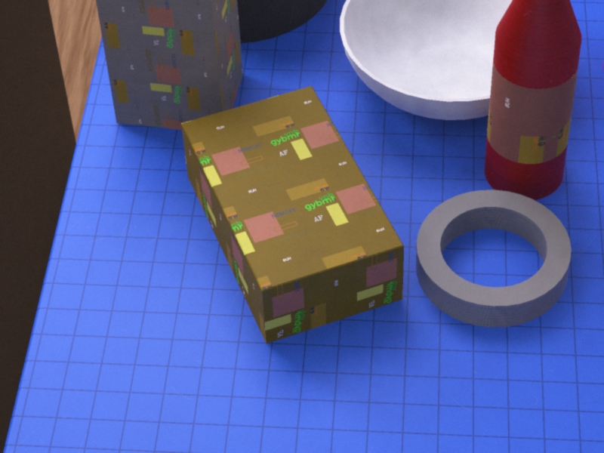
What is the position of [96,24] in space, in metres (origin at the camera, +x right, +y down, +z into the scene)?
(-0.354, -0.348, 2.695)

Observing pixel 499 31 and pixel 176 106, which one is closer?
pixel 499 31

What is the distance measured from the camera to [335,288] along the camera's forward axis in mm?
1078

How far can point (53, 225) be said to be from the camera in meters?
2.318

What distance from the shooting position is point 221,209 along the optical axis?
1.105m

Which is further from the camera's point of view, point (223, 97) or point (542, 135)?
point (223, 97)

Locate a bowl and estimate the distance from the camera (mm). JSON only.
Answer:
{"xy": [425, 53], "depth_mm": 1283}

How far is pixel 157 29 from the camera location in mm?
1161

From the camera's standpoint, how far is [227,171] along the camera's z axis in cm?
112.5

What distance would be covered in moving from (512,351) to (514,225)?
0.110m

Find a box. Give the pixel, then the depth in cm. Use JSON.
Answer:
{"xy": [293, 214], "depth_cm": 109.5}

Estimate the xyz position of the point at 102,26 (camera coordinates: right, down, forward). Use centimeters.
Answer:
(-14.9, -14.9, 117.0)

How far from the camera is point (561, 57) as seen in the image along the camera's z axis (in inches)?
42.28

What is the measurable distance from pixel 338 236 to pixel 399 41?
267mm

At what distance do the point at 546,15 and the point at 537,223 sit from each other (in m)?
0.158

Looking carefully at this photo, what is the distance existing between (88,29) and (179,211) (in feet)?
5.141

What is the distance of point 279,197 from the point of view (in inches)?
43.54

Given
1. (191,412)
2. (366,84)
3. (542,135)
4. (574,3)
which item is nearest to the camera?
(191,412)

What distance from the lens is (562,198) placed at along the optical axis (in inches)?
46.35
